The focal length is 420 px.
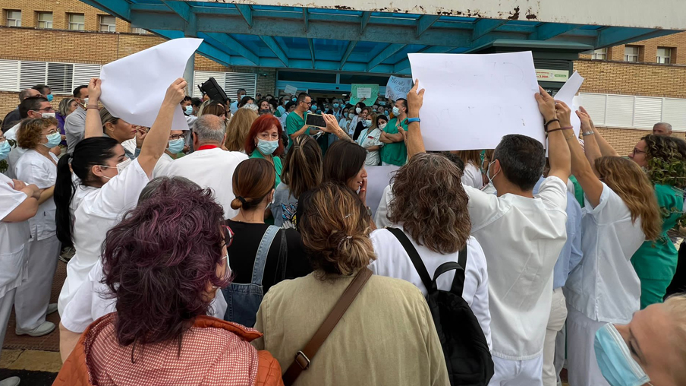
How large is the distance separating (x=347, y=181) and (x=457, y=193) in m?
0.95

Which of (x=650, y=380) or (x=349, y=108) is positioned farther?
(x=349, y=108)

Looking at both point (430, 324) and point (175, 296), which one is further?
point (430, 324)

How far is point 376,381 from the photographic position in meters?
1.47

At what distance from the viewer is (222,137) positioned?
3221 mm

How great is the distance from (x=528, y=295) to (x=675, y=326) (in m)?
1.37

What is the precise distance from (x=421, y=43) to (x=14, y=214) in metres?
7.90

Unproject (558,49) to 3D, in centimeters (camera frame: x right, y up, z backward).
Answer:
(399, 265, -784)

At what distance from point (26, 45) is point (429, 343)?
27348mm

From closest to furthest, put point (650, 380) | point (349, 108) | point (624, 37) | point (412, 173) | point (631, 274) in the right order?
point (650, 380)
point (412, 173)
point (631, 274)
point (624, 37)
point (349, 108)

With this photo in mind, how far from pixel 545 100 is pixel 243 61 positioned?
14919 mm

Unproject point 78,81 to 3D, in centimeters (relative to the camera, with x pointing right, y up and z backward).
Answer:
(-1348, 567, -2153)

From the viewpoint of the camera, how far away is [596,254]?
9.08 feet

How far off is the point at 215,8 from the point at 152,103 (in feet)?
22.1

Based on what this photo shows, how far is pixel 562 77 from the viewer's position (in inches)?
308

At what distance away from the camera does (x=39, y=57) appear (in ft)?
71.1

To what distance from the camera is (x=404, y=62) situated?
46.7 ft

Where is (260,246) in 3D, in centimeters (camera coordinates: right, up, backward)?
(-40, -26, -204)

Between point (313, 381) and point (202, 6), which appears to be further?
point (202, 6)

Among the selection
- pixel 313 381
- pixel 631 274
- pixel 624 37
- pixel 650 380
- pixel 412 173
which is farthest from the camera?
pixel 624 37

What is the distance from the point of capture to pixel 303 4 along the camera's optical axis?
19.6ft

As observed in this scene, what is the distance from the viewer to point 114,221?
2.14 metres

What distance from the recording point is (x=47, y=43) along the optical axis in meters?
21.6
